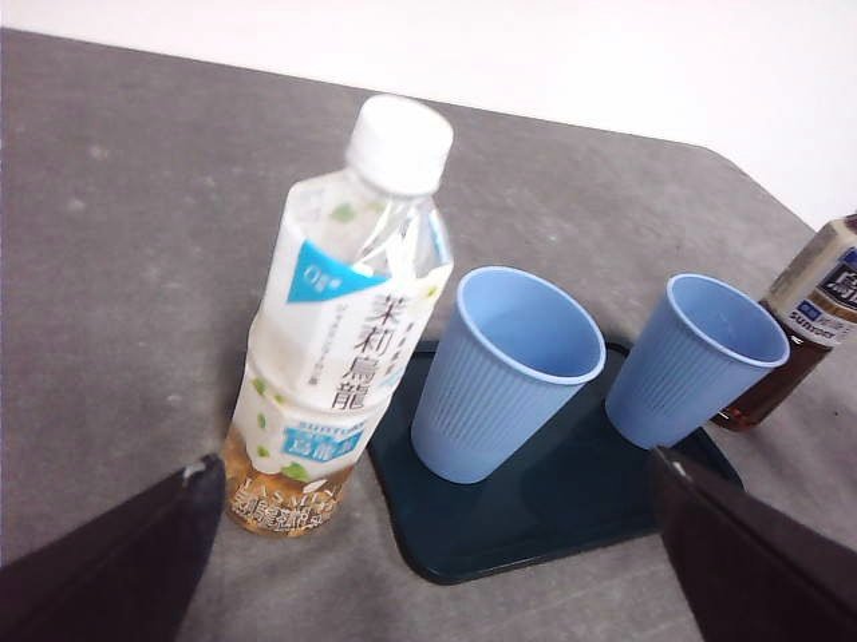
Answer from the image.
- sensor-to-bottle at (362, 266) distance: 19.4 cm.
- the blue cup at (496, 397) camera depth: 29.8 cm.
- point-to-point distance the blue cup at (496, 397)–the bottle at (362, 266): 12.9 cm.
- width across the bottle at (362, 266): 5.8 cm.
